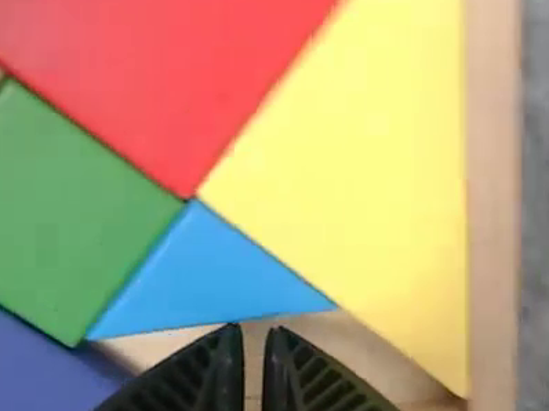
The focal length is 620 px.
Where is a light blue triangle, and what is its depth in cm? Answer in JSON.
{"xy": [199, 276], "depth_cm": 12.2}
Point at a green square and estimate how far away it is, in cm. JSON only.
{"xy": [46, 210], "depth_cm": 11.1}
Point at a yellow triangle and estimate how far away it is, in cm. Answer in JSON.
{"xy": [389, 191], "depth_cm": 12.0}
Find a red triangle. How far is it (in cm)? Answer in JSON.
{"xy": [142, 11], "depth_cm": 10.3}
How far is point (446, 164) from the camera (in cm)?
12.0
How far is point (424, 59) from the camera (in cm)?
11.3
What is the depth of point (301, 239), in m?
0.12
